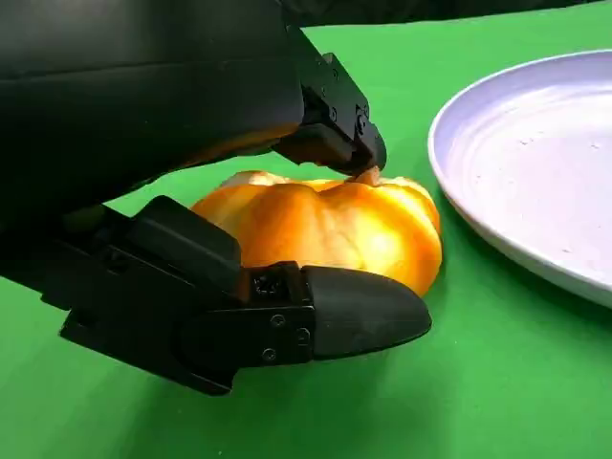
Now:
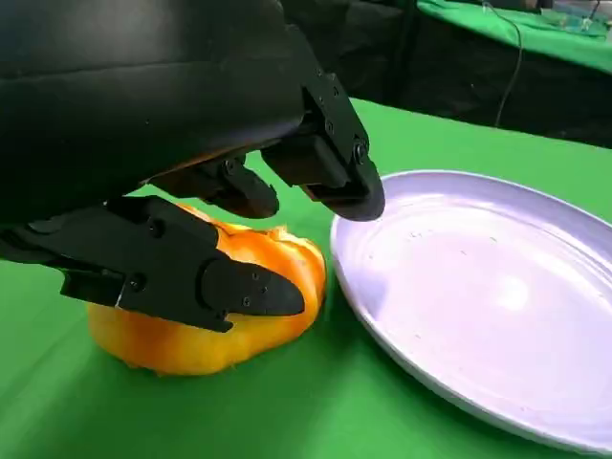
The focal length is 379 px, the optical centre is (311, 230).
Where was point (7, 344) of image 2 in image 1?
hidden
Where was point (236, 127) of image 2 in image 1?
on the gripper
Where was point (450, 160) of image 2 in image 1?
[542, 52]
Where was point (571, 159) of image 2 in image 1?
out of view
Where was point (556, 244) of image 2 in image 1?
out of view
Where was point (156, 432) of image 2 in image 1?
[293, 400]
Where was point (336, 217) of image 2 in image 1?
[430, 138]
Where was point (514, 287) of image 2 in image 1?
out of view
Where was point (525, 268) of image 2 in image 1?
out of view
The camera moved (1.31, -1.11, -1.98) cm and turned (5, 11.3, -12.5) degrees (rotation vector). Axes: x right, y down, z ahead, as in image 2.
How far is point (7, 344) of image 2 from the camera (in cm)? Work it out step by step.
Match in image 1: hidden, so can't triangulate
Estimated depth ≈ 15.2 cm
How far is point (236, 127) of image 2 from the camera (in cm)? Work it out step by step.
Match in image 1: it moves with the camera, so can't triangulate
Estimated depth ≈ 7.4 cm
